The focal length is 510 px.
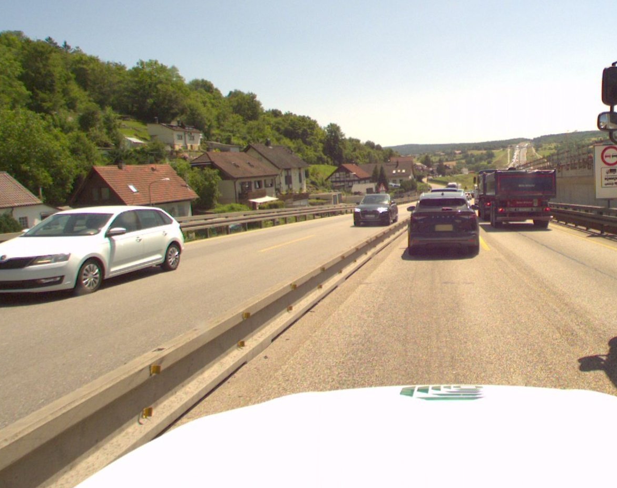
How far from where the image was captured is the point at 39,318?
315 inches

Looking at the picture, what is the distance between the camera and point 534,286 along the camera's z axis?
767 cm

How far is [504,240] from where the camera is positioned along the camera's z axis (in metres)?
15.4

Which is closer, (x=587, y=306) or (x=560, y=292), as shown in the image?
(x=587, y=306)

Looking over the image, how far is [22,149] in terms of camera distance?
61734 mm

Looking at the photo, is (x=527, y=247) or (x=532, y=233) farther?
(x=532, y=233)

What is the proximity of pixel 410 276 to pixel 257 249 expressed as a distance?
24.8ft

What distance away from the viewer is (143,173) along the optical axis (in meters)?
66.9

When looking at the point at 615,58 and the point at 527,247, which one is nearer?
the point at 615,58

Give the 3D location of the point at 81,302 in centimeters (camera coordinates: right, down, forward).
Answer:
(-328, 82, 903)

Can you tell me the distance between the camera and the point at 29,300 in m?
9.50

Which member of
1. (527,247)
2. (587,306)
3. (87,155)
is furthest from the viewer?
(87,155)

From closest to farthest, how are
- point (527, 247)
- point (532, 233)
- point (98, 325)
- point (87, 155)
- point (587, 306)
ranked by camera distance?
point (587, 306), point (98, 325), point (527, 247), point (532, 233), point (87, 155)

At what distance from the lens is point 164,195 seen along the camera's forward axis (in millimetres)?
65861

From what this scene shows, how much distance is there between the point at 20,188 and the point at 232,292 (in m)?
51.1

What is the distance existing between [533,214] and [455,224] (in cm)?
1101

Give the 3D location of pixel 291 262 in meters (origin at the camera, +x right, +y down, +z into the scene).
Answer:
(-0.29, 0.42, 12.69)

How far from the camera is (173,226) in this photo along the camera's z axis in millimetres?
12478

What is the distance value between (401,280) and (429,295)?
5.69 feet

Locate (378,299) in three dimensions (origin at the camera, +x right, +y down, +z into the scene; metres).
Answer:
(1.07, 0.81, 7.56)

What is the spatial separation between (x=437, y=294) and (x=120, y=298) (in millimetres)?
5008

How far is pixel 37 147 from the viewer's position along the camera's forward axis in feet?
207

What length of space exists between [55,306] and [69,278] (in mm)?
1358
